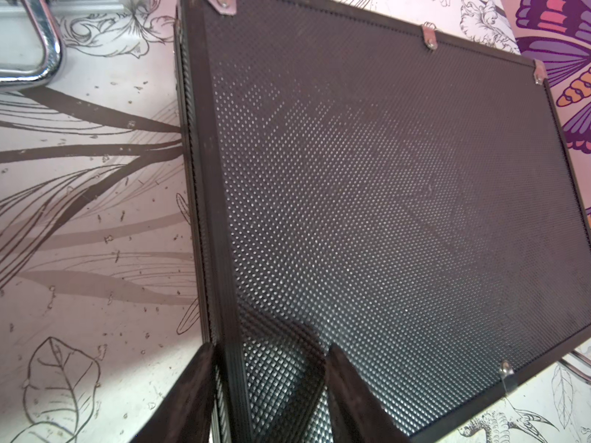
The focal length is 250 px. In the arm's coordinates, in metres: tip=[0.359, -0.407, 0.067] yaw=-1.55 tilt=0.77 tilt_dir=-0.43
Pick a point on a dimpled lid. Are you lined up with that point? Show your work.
Dimpled lid: at (388, 191)
Spot straight below the gripper: (272, 357)
Offset right in the picture ≈ 0.060 m
Offset up in the picture ≈ 0.067 m
Picture right, in the arm's axes = (cos(yaw), sin(yaw)) = (cos(-1.55), sin(-1.55)) = (0.021, -1.000)
Picture up, in the arm's axes = (-sin(yaw), cos(yaw)) = (1.000, 0.021)
Move = offset right × picture right + offset up × picture up = 0.060 × (0.021, -1.000) + 0.067 × (1.000, 0.021) = (0.068, -0.059) m
Goal = tip + move = (0.359, -0.407) + (0.068, -0.059) = (0.427, -0.466) m
Length of the move = √(0.068² + (-0.059)²) = 0.090 m
Lined up (within 0.02 m)? 0.090 ≥ 0.02, so no
